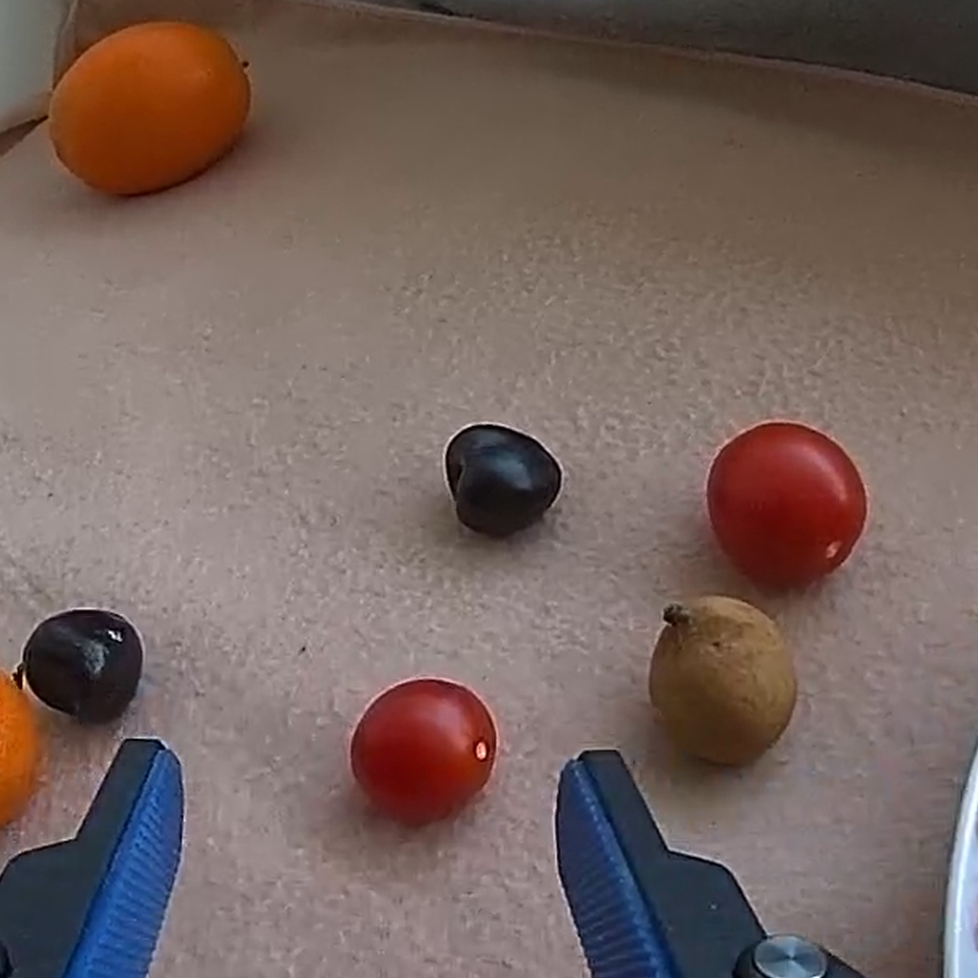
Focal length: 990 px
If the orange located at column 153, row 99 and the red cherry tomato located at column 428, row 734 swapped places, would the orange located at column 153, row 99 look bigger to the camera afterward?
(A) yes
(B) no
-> A
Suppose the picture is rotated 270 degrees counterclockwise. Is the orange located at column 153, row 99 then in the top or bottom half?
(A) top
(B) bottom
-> A
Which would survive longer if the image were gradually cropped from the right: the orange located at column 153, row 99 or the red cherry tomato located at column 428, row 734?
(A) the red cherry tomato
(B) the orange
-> B
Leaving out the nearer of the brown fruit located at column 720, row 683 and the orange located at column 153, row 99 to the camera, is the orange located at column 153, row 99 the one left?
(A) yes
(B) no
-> A
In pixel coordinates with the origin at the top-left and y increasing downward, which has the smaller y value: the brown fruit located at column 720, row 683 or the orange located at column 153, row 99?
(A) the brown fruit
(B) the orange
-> B
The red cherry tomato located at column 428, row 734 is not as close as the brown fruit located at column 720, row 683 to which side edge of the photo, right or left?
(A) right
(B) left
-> A
